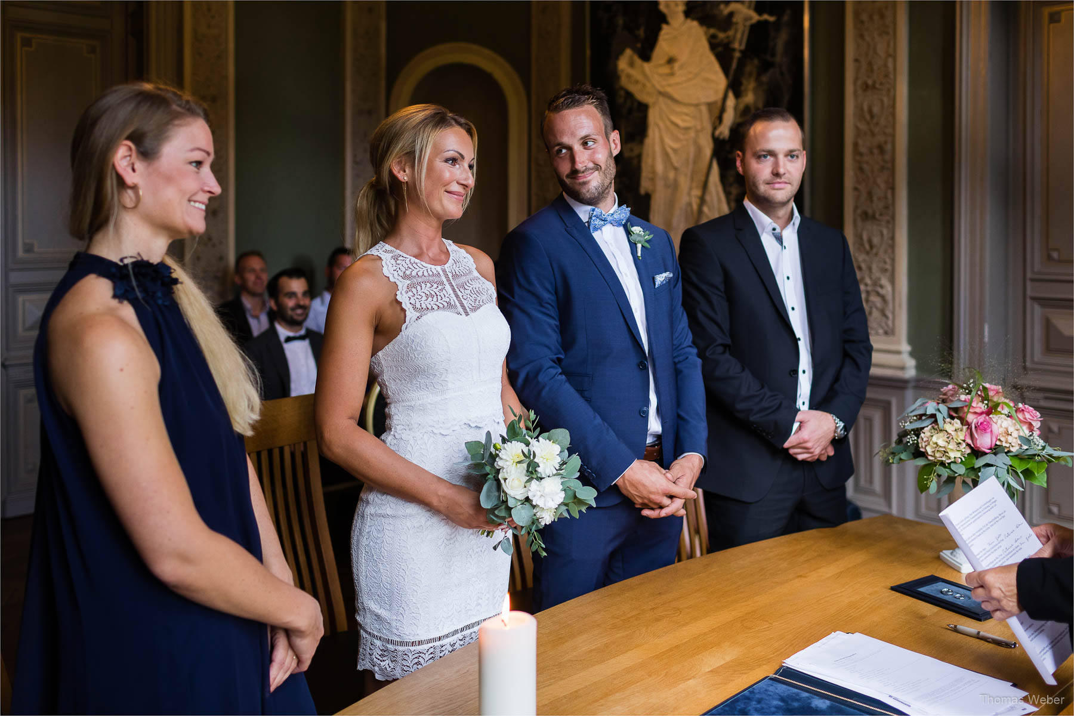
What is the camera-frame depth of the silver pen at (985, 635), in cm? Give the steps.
Edges: (947, 625), (1016, 647)
Physical size parallel to the image plane ~ 13.1 cm
Apparent size = sqrt((1016 - 947)**2 + (647 - 625)**2) = 72 px
Focal length ~ 870 px
Depth = focal length * physical size / apparent size = 870 * 13.1 / 72 = 158.3 cm
